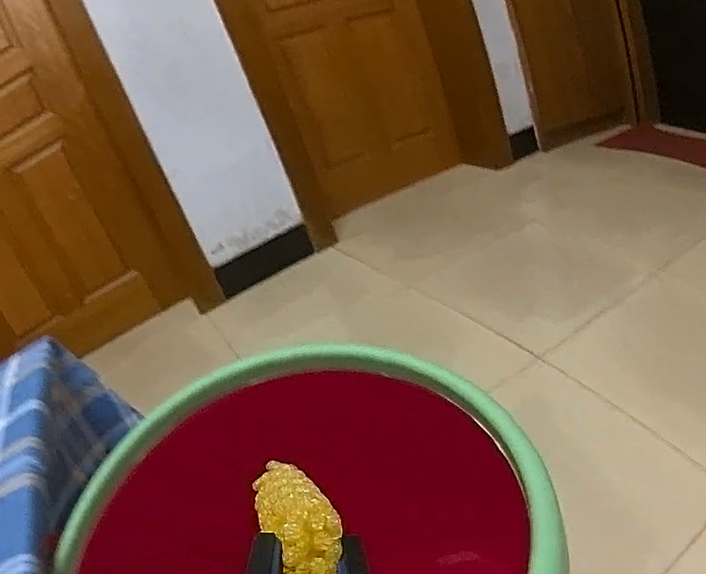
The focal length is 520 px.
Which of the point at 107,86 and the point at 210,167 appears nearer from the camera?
the point at 107,86

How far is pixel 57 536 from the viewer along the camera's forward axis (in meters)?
0.220

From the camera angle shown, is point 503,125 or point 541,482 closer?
point 541,482

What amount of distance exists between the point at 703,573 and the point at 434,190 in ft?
5.649

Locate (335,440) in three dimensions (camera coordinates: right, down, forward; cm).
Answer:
(-1.0, 8.8, 28.7)

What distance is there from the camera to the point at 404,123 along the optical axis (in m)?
2.083

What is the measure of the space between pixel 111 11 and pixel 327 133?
3.044 feet

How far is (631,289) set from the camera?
1157 millimetres

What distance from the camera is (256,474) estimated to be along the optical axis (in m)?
0.292

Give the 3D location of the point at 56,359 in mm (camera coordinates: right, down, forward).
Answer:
(-251, 50, 386)

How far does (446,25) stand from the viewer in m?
1.909

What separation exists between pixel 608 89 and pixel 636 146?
43.0cm

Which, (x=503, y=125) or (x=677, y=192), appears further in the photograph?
(x=503, y=125)

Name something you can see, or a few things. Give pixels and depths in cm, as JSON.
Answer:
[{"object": "basin", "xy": [547, 513], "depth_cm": 15.2}]

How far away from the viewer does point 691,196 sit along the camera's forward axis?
1.525 m

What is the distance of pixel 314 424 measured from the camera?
0.934 feet

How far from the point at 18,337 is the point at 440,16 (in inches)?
79.51

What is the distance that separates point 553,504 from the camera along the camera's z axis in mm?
156
